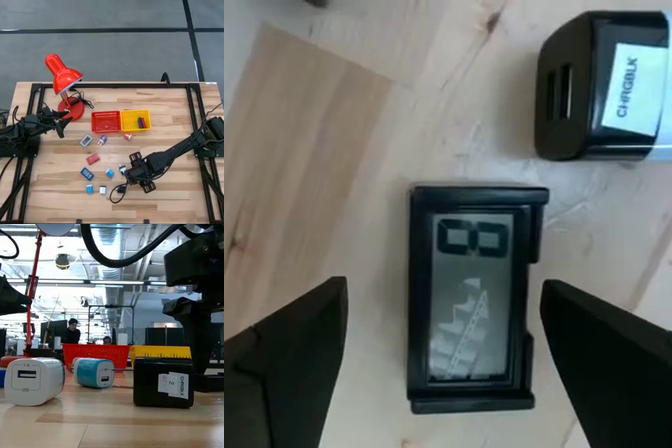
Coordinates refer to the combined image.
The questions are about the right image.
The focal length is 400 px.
measured fingertip distance to the black charger block at (651, 86) ... 7 centimetres
